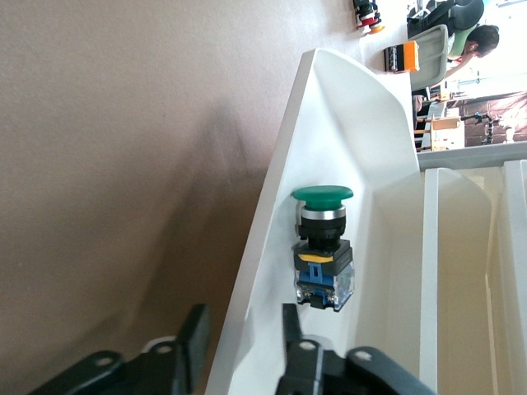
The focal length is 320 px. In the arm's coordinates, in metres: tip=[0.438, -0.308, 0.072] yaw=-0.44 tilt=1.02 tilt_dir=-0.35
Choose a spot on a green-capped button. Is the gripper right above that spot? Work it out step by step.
Green-capped button: pixel (323, 197)
Spot straight below the gripper: (246, 321)
Error right in the image ≈ 0.049 m
Error up in the image ≈ 0.063 m
Image right, in the arm's axes = (cos(yaw), sin(yaw)) = (cos(-0.44), sin(-0.44)) = (0.905, -0.426)
Image up, in the arm's axes = (-sin(yaw), cos(yaw)) = (0.426, 0.905)
Move = error right × image right + error up × image up = 0.049 × (0.905, -0.426) + 0.063 × (0.426, 0.905) = (0.071, 0.036) m
Target = tip + move = (0.438, -0.308) + (0.071, 0.036) = (0.509, -0.272) m
Distance to move = √(0.071² + 0.036²) = 0.080 m
Lined up (within 0.02 m)? 0.080 ≥ 0.02, so no
